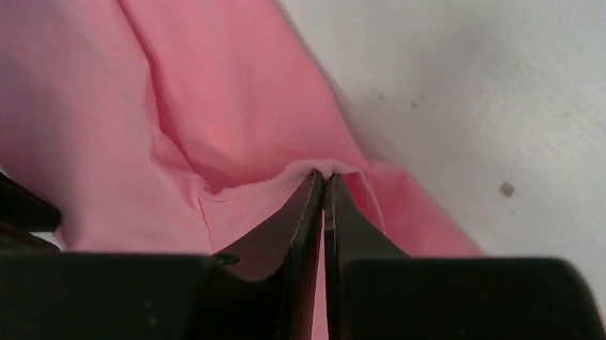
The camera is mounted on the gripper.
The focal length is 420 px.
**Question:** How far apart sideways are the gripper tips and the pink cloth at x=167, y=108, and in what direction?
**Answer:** left by 8.1 centimetres

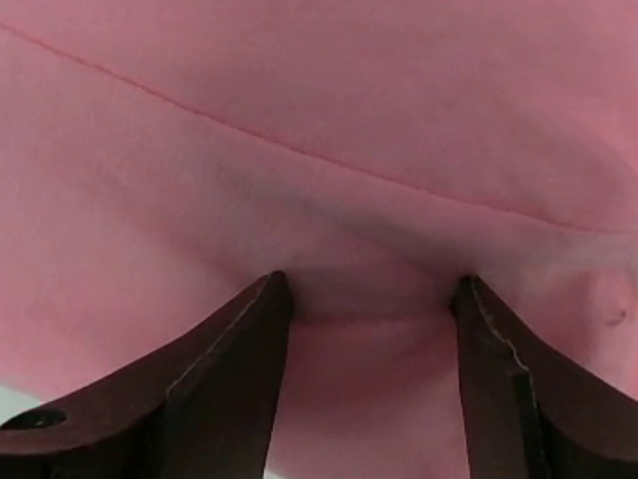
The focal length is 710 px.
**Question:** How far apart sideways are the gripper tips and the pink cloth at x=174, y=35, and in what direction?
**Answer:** left by 3.5 centimetres

